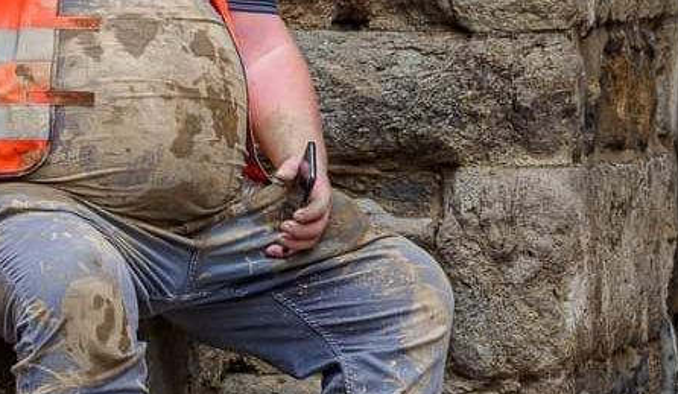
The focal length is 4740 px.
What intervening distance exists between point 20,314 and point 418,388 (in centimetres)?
82

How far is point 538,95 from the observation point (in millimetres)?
8288

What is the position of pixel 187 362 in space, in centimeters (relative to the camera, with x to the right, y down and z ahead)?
(-26, 28, 814)

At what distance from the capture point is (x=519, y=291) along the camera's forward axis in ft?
27.4

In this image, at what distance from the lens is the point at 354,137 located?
8.42m

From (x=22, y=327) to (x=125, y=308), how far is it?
6.1 inches

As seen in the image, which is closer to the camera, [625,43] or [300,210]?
[300,210]

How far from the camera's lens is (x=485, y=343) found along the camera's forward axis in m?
8.38

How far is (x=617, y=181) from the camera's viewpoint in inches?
348

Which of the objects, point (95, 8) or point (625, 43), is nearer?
point (95, 8)

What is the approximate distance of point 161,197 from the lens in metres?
7.17

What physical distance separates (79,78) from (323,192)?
513 mm

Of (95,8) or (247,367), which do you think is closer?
(95,8)

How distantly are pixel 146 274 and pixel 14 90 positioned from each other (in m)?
0.36

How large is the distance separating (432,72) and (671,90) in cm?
129

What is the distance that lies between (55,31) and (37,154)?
0.64 ft

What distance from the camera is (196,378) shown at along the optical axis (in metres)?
8.29

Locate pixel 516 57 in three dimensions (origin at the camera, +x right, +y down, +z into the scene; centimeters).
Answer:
(31, -24, 829)

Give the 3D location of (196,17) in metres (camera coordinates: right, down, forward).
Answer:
(-0.22, -0.28, 7.32)

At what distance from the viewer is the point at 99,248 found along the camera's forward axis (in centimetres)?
680

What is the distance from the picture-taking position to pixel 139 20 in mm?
7197
